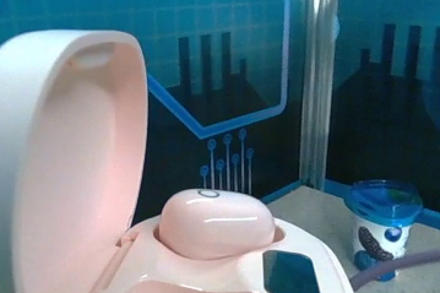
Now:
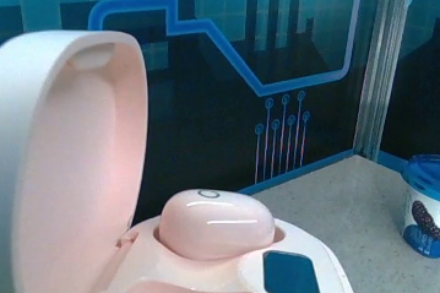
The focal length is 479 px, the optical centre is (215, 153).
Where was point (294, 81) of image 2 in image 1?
[234, 120]
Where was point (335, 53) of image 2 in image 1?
[271, 90]
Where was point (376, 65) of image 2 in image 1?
[312, 98]
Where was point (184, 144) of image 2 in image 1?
hidden
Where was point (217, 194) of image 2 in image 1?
on the gripper
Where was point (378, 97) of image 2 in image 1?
[317, 128]
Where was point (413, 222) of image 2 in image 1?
[361, 248]
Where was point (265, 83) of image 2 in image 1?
[205, 126]
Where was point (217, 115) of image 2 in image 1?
[160, 162]
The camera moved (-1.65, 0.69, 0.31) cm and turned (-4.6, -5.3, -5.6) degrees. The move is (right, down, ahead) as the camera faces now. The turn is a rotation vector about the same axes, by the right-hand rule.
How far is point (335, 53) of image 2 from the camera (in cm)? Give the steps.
In image 1: (271, 90)
Lens distortion: small
Corrected for the turn = (271, 90) rotated by (4.6, 5.3, 5.6) degrees = (326, 57)
Parallax in x = 326 - 335 = -9 px, too small to triangulate
Depth by eye ~ 80.5 cm
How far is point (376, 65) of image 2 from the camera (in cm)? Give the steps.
In image 1: (312, 98)
Lens distortion: small
Corrected for the turn = (312, 98) rotated by (4.6, 5.3, 5.6) degrees = (368, 69)
Parallax in x = 368 - 376 = -8 px, too small to triangulate
Depth by eye ~ 86.2 cm
